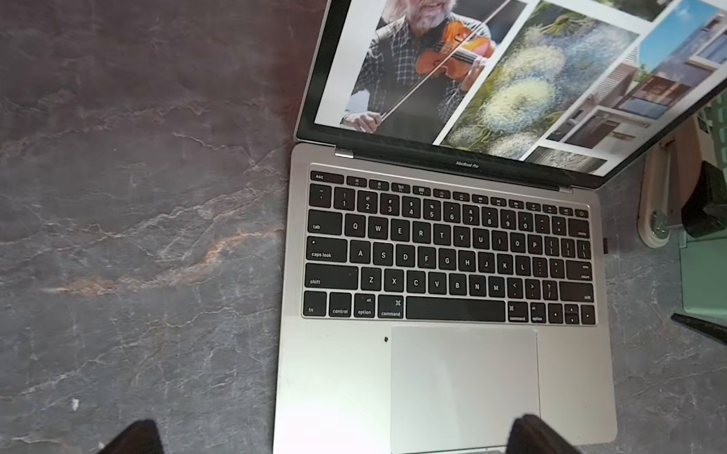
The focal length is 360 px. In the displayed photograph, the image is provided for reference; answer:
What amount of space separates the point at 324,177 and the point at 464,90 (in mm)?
114

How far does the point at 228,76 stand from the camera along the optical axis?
268mm

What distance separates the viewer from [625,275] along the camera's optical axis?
39.1 centimetres

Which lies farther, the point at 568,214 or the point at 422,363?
the point at 568,214

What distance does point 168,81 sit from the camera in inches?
9.92

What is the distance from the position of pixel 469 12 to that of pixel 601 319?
0.949 feet

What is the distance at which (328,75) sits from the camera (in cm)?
23.2

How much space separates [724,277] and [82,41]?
589 millimetres

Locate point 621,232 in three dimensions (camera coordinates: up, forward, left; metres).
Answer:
(-0.005, 0.397, -0.263)

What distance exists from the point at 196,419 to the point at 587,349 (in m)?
0.331

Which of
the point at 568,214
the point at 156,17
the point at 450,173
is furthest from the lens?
the point at 568,214

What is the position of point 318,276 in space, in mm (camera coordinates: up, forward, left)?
(-34, 263, 34)

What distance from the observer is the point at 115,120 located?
9.27 inches

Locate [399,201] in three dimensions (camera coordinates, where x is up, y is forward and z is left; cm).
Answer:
(1.9, 29.8, -2.8)

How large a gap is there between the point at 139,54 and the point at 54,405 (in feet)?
0.721

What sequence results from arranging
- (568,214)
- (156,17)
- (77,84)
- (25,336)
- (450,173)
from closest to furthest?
1. (25,336)
2. (77,84)
3. (156,17)
4. (450,173)
5. (568,214)

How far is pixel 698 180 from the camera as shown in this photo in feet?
1.230

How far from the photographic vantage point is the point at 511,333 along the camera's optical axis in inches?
12.55

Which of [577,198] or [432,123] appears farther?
[577,198]

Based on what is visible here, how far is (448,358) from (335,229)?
0.131 m

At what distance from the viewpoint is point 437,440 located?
0.920 feet

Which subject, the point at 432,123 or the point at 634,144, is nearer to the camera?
the point at 432,123

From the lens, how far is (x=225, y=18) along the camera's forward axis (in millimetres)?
274
